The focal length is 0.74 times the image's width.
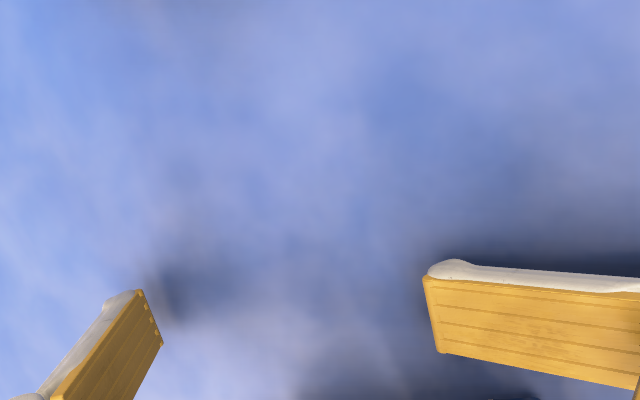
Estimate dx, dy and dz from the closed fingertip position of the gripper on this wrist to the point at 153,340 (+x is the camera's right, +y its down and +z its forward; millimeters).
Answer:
(-59, 21, 5)

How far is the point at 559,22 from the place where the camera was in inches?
4.33

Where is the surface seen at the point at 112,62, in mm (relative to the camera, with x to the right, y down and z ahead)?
(-68, -45, 158)

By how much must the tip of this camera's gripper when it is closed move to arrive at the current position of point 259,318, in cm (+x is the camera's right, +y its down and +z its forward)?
(-2.0, 1.2, 0.1)

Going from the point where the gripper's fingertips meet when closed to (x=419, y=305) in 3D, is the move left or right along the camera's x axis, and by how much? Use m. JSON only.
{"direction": "right", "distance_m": 0.032}

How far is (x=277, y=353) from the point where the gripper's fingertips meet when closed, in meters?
0.03

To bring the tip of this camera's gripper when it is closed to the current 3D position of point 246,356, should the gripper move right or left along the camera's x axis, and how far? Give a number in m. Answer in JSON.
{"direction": "left", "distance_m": 0.026}

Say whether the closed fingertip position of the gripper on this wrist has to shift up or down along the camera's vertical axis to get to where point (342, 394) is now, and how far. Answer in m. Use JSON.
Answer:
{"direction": "down", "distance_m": 0.039}

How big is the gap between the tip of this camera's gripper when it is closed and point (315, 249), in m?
0.02

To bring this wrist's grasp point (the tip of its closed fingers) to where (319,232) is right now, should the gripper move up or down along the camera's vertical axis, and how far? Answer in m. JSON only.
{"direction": "up", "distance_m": 0.020}

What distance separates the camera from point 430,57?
122mm

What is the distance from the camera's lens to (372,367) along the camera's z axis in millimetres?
161

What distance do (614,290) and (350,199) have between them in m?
0.07

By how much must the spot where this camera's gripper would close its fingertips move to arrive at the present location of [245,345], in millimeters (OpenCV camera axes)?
(-26, 24, 8)

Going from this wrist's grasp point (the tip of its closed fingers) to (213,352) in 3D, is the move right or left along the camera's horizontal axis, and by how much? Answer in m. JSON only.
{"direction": "left", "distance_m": 0.040}

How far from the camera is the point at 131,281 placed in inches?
7.44

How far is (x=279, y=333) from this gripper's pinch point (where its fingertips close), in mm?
22

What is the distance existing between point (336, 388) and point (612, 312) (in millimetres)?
97

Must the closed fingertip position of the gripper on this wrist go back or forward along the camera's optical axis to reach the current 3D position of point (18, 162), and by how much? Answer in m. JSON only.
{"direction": "forward", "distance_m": 0.019}

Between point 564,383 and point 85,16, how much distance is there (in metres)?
0.19
